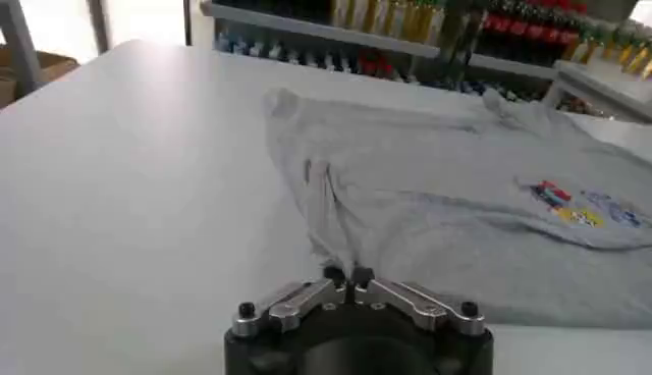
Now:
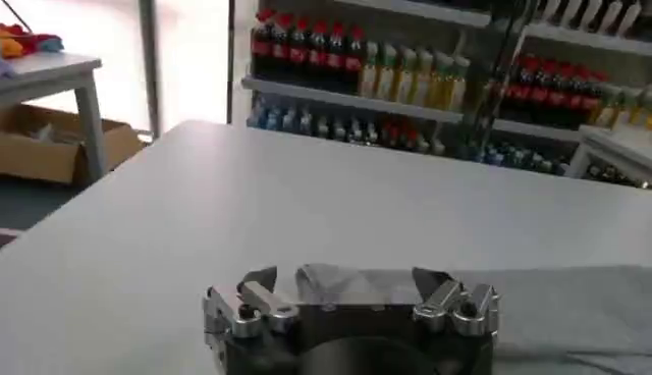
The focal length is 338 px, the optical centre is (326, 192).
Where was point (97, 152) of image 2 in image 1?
[34, 85]
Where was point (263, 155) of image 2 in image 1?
[224, 78]
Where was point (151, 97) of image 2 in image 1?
[97, 26]
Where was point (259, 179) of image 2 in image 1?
[220, 103]
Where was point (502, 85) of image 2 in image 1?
[482, 16]
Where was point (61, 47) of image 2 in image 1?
out of view
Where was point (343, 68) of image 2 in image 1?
out of view
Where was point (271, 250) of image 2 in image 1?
[235, 175]
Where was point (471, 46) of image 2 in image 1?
out of view
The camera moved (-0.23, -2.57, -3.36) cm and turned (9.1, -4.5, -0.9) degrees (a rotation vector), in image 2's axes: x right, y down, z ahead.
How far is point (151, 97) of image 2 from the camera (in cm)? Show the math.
Match in image 1: (97, 26)
Lens distortion: small
Without the rotation = (97, 26) rotated by (-9.1, 4.5, 0.9) degrees = (148, 91)
Shift in y = 91 - 97 = -6 px, too small to triangulate
Estimated depth ≈ 195.1 cm
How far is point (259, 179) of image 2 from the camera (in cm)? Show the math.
Match in image 1: (220, 103)
Lens distortion: small
Without the rotation = (220, 103) rotated by (-9.1, 4.5, 0.9) degrees = (252, 158)
Shift in y = 158 - 179 = -21 px
Pixels from centre = 158 - 192 = -34 px
Depth = (focal length · move down - pixels from centre · move ahead) / shift = (338 · (-2.57) - (-34) · (-3.36)) / (-21) = (-868.66 - 114.24) / (-21) = -982.9 / (-21) = 46.8 cm
